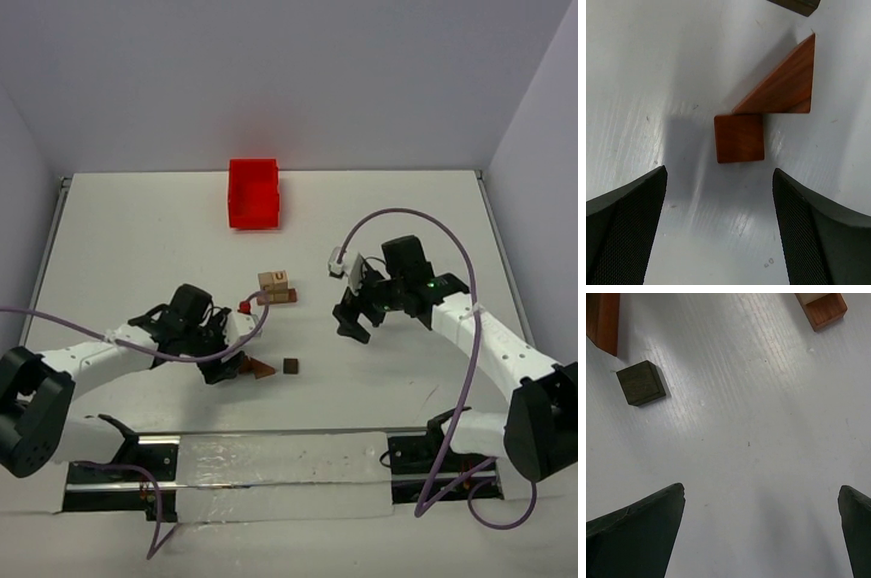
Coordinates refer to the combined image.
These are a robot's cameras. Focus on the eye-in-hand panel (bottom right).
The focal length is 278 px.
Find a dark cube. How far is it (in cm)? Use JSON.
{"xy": [641, 382], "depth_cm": 23.3}
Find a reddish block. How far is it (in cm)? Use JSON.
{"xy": [594, 313], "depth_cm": 21.5}
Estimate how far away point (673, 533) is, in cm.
13.4
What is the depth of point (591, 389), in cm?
24.7
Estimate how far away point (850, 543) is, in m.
0.12
